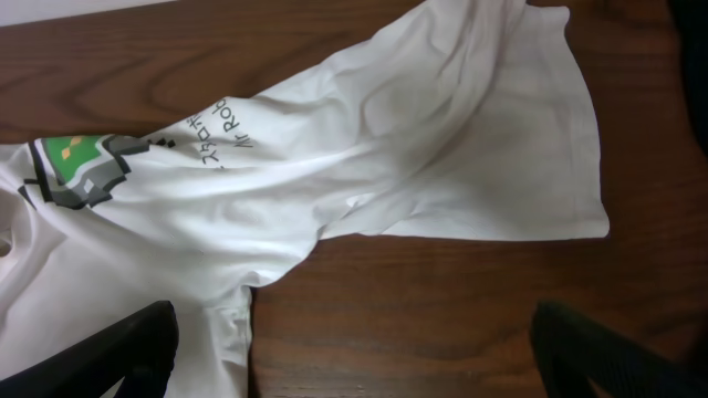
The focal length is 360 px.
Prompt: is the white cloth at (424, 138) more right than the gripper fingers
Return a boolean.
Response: True

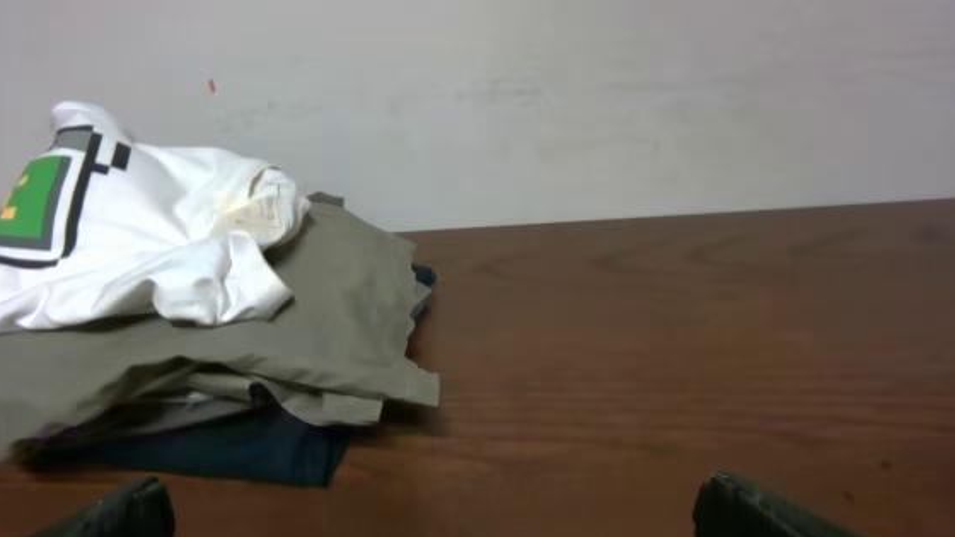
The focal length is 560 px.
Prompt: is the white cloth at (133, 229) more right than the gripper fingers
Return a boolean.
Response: False

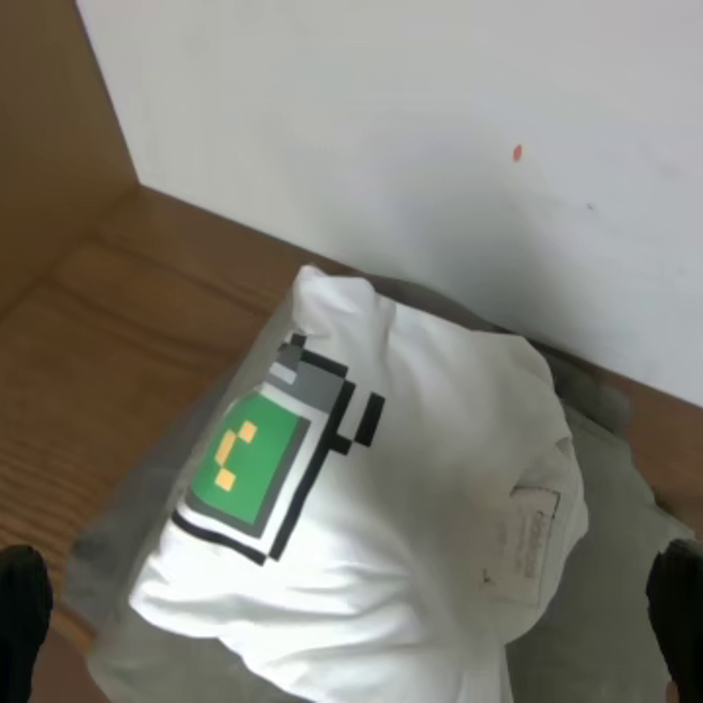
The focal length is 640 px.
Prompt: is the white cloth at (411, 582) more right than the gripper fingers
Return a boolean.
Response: True

